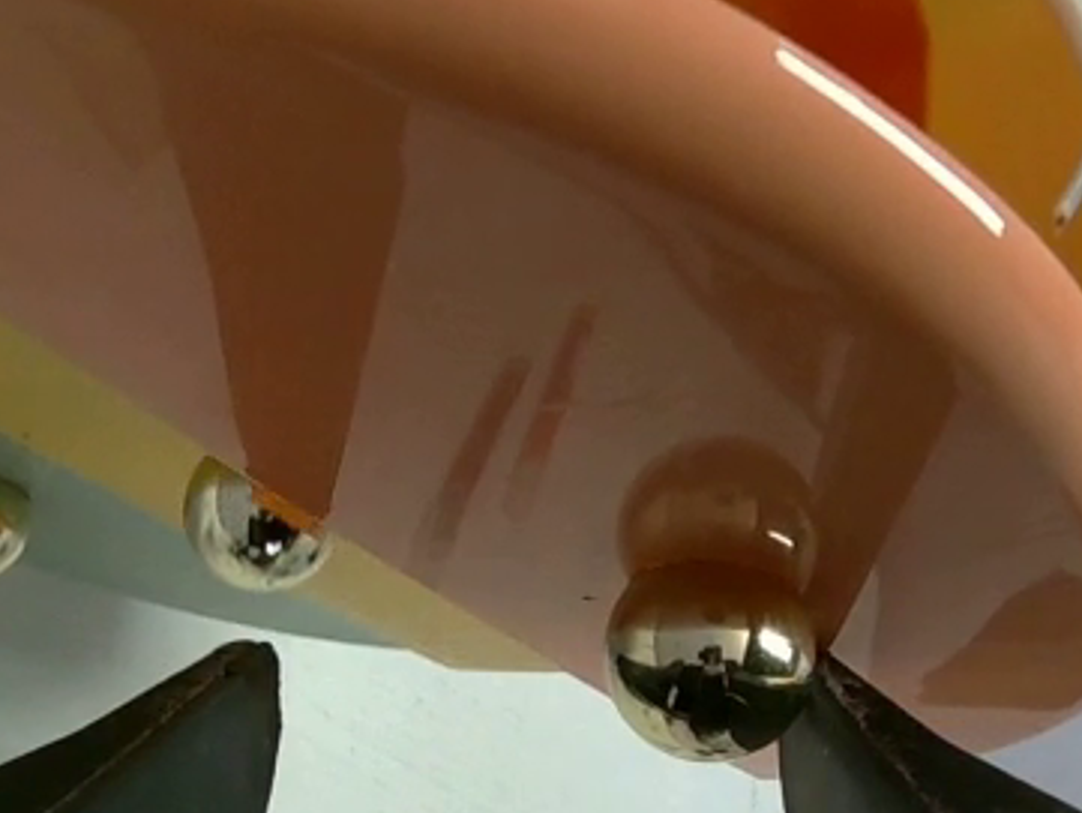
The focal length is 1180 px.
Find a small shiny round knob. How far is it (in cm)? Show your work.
Location: (711, 640)
Edge pixels: (609, 661), (813, 661)
Size in pixels = 813 − 609 = 204 px
Actual size ≈ 2.2 cm
Distance from the camera = focal length × actual size / size in pixels = 1180 × 2.2 / 204 = 12.7 cm
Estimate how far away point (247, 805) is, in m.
0.138
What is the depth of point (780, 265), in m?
0.082
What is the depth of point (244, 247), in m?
0.090
